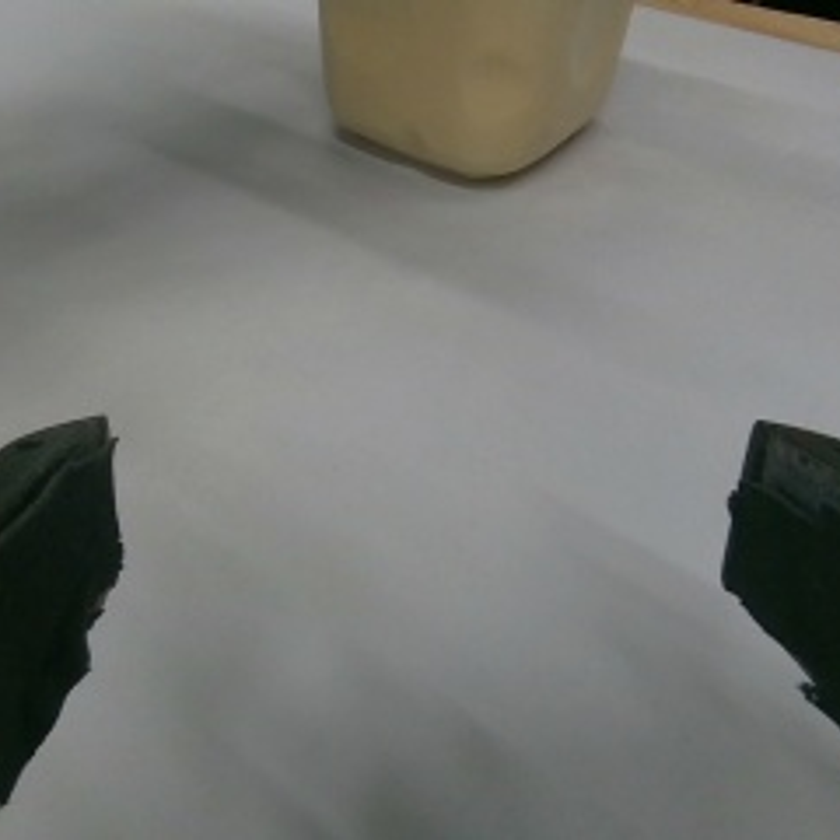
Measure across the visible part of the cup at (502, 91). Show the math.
Actual span ≈ 9.4 cm
Opposite edges: (327, 91), (607, 91)
Apparent span = 607 − 327 = 280 px
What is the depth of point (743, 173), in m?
0.253
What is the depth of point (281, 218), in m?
0.240
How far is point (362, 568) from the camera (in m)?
0.153
